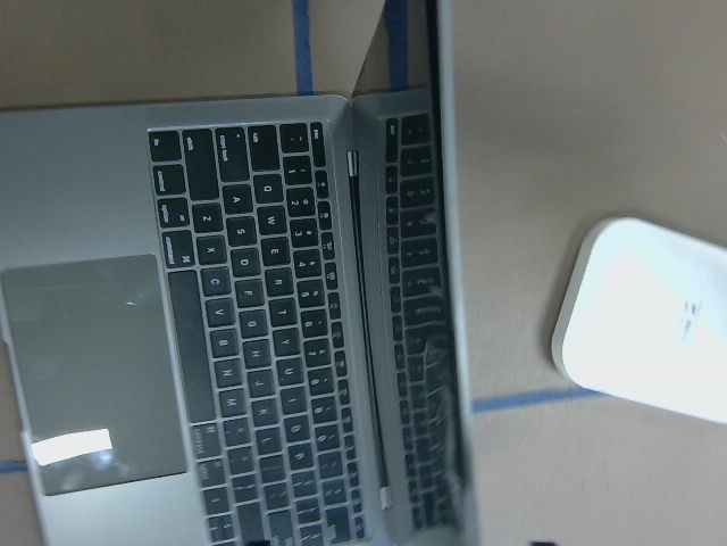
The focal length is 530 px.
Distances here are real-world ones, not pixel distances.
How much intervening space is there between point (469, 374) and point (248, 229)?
0.177m

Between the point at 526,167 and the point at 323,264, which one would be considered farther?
the point at 526,167

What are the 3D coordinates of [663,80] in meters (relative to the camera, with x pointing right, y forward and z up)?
(0.208, 0.365, 0.136)

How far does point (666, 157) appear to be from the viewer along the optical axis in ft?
1.219

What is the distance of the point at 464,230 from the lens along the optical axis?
0.351 meters

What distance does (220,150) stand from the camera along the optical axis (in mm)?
311

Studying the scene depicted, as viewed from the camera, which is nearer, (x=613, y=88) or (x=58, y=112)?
(x=58, y=112)

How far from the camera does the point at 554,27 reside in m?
0.347

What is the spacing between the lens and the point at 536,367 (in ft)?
1.221

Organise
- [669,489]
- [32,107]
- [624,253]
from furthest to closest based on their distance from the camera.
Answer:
[669,489]
[624,253]
[32,107]

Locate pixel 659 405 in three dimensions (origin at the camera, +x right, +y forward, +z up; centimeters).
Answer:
(21.2, 37.8, -9.3)

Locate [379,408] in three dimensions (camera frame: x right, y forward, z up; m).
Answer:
(0.011, 0.348, -0.087)

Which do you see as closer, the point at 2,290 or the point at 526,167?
the point at 2,290

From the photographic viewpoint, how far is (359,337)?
1.114ft

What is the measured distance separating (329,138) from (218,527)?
25.4 centimetres

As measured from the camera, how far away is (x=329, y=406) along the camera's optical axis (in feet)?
1.113

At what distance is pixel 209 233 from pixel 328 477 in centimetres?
17.3

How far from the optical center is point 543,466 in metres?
0.382

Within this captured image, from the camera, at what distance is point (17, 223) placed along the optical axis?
298 millimetres

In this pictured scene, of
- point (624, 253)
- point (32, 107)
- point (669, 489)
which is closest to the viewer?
point (32, 107)

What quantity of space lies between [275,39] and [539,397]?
0.294m

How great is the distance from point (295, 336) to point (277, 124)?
5.09 inches

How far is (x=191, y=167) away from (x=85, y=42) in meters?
0.089
